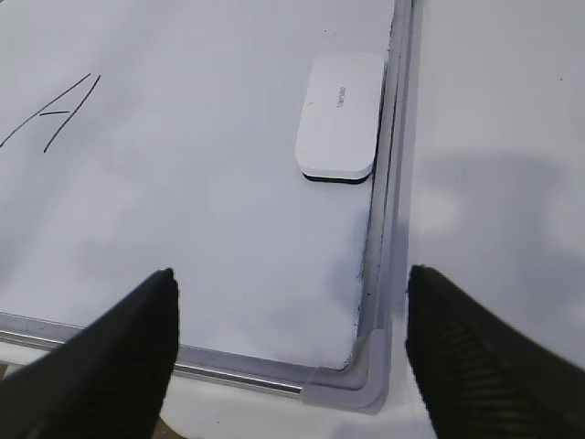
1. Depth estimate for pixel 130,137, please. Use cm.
41.4 centimeters.
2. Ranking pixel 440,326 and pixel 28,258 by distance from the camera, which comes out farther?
Pixel 28,258.
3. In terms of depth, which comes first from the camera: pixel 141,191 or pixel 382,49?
Pixel 141,191.
